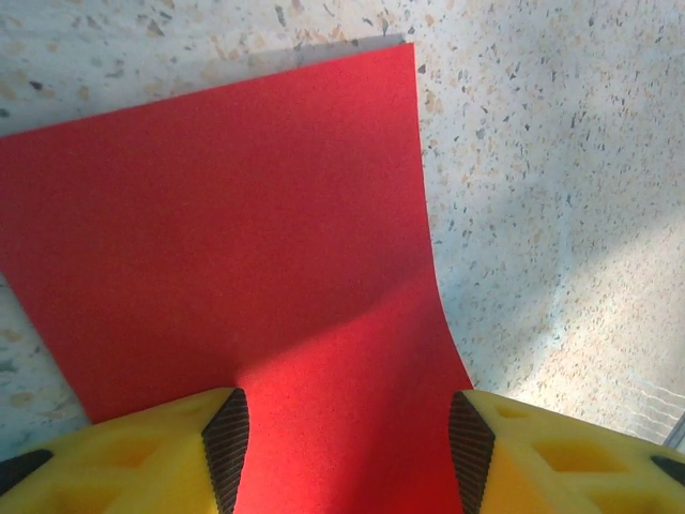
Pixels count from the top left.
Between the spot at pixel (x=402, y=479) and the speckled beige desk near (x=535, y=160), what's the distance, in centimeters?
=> 12 cm
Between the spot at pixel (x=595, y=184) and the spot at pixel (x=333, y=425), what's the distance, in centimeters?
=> 16 cm
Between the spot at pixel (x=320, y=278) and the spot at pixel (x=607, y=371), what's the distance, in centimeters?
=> 24 cm
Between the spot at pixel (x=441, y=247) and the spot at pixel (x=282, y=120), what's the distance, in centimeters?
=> 7 cm
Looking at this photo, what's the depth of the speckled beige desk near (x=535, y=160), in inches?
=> 6 in
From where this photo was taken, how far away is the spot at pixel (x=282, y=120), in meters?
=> 0.09 m
